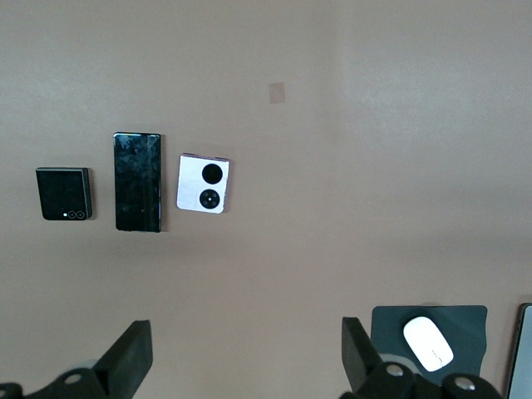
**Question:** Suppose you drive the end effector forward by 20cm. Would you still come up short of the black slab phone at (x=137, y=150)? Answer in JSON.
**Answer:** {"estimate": true}

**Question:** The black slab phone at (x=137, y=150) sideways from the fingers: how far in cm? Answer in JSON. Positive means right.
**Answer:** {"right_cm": -19.2}

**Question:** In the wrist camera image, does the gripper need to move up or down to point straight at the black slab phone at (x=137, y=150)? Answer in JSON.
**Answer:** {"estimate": "up"}

